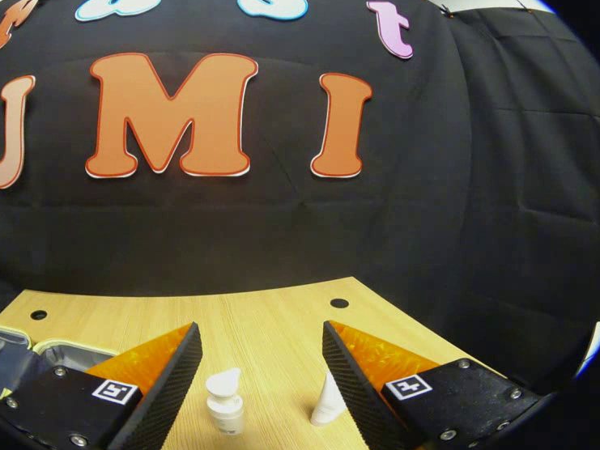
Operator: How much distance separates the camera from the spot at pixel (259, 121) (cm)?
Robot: approximately 51.4 centimeters
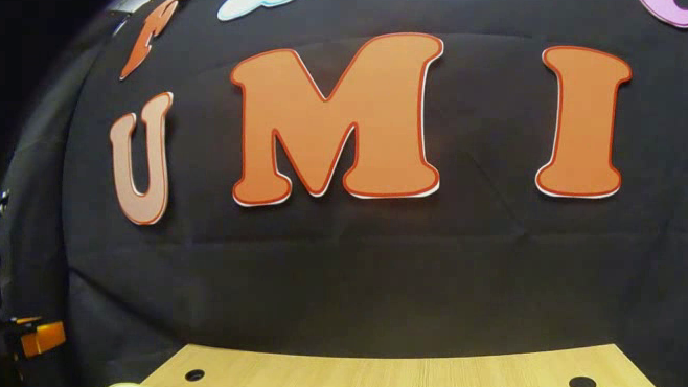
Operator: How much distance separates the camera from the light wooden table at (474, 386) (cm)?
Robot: approximately 46.6 centimeters
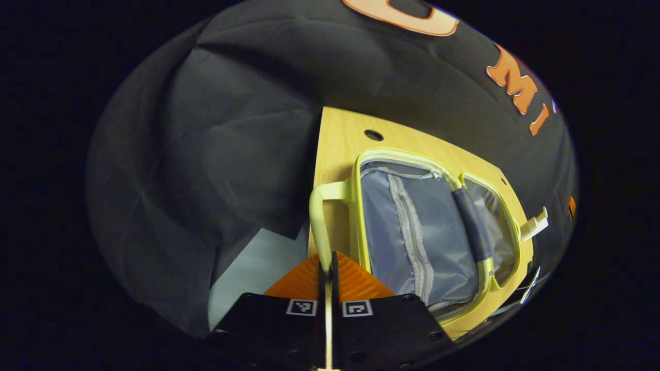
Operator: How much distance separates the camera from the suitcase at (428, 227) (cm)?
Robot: approximately 20.3 centimeters
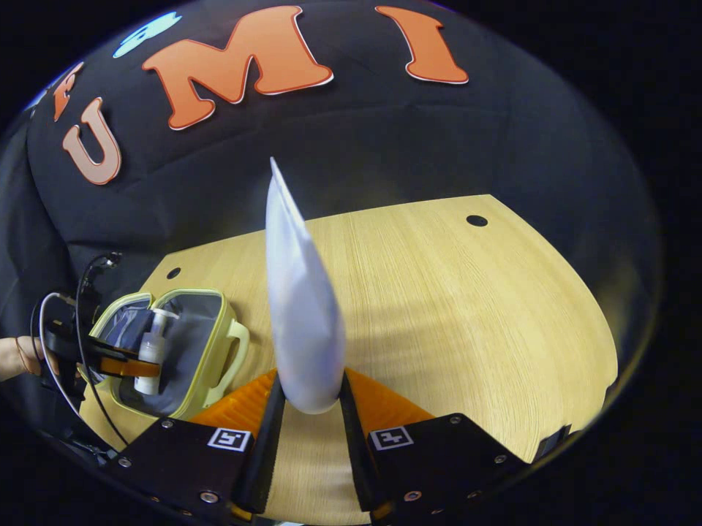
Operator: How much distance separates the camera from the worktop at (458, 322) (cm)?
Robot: approximately 33.4 centimeters
